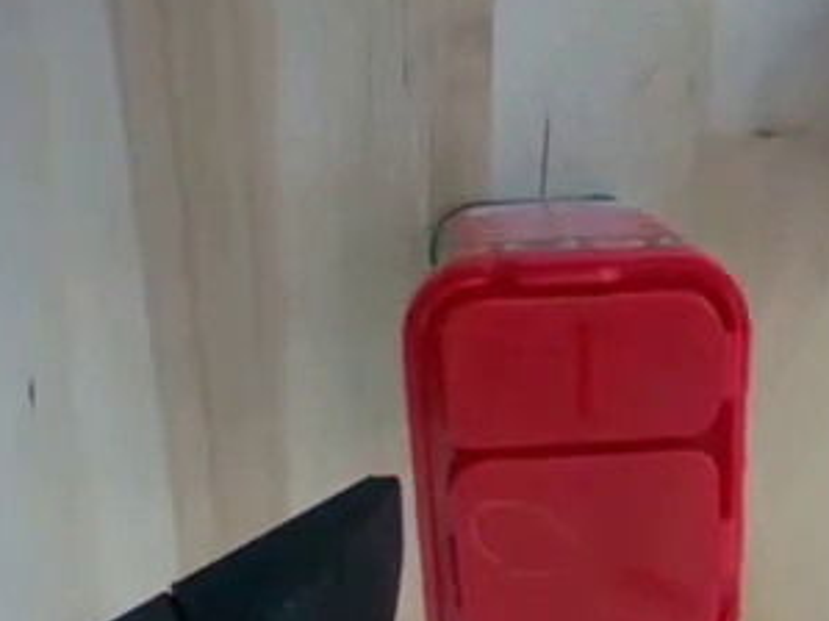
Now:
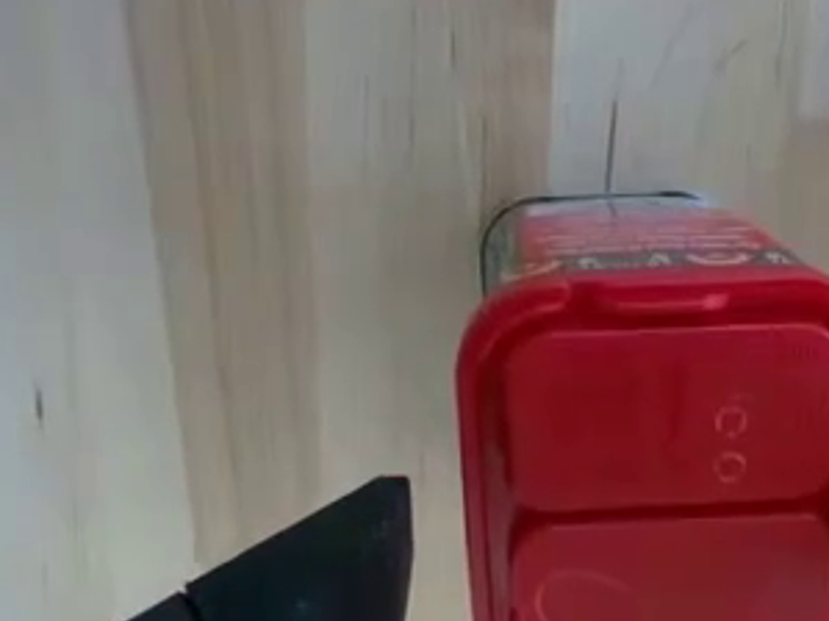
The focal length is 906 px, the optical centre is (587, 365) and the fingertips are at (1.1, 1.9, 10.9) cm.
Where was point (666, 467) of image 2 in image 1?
[575, 411]
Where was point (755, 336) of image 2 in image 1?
[644, 303]
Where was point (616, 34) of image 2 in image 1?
[548, 59]
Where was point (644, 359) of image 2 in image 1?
[554, 322]
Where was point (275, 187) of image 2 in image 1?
[247, 193]
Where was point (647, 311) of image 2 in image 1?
[555, 284]
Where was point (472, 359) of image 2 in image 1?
[414, 325]
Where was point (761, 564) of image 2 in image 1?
[656, 493]
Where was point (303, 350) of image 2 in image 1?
[272, 339]
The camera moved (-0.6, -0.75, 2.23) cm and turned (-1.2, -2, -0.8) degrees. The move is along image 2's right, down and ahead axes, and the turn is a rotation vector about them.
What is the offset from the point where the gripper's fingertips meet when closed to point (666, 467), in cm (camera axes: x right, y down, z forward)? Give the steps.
Same point in image 1: (575, 411)
Lens distortion: small
With the camera's turn undone = (575, 411) rotated by (1.2, 2, 0.8) degrees = (606, 392)
Shift in y = 392 - 467 = -75 px
Pixels from centre = 392 - 365 = 27 px
Depth = (focal length × move down - pixels from centre × move ahead) / shift = (906 × (-0.75) - 27 × 2.23) / (-75) = (-679.5 - 60.21) / (-75) = -739.71 / (-75) = 9.9 cm
Right of the camera = (x - centre x) × depth / focal length = (666 - 587) × 9.9 / 906 = 0.9 cm
Down from the camera = (y - centre y) × depth / focal length = (467 - 365) × 9.9 / 906 = 1.1 cm
From the fingertips = (right, down, depth) - fingertips = (0.9, 1.1, 9.9) - (1.1, 1.9, 10.9) = (-0.2, -0.8, -1.0) cm
Would closing now pinch that exact spot? maybe
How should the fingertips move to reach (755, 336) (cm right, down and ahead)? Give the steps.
Same point in image 1: (644, 303)
Lens distortion: small
With the camera's turn undone = (644, 303) rotated by (1.2, 2, 0.8) degrees = (677, 285)
Shift in x = 677 - 755 = -78 px
Pixels from centre = 677 - 587 = 90 px
Depth = (focal length × move right - pixels from centre × move ahead) / shift = (906 × (-0.6) - 90 × 2.23) / (-78) = (-543.6 - 200.7) / (-78) = -744.3 / (-78) = 9.5 cm
Right of the camera = (x - centre x) × depth / focal length = (755 - 587) × 9.5 / 906 = 1.8 cm
Down from the camera = (y - centre y) × depth / focal length = (336 - 365) × 9.5 / 906 = -0.3 cm
From the fingertips = (right, down, depth) - fingertips = (1.8, -0.3, 9.5) - (1.1, 1.9, 10.9) = (0.7, -2.2, -1.4) cm
Would closing now pinch that exact spot? no
